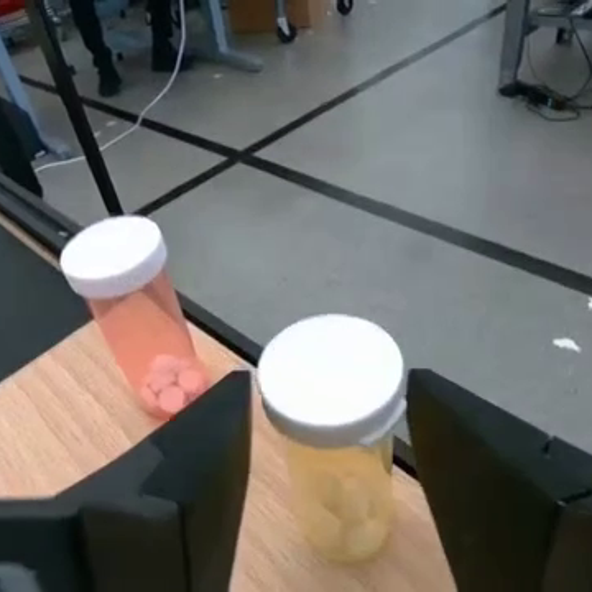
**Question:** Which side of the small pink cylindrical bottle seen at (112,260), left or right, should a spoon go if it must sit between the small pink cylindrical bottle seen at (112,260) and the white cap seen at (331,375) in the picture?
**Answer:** right

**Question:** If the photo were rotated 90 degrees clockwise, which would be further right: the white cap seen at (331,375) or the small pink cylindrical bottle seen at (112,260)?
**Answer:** the small pink cylindrical bottle

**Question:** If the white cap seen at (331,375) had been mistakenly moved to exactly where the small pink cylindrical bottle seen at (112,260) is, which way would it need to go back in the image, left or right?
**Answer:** right

